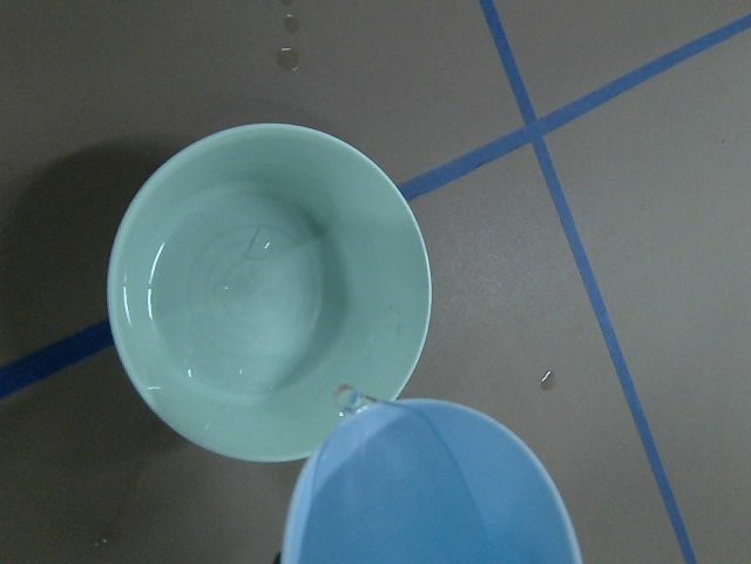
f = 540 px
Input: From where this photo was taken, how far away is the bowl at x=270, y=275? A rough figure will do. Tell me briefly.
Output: In camera coordinates, the bowl at x=270, y=275 has a depth of 23 centimeters.
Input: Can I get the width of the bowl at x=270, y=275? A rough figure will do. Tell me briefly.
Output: The width across the bowl at x=270, y=275 works out to 12 centimeters.
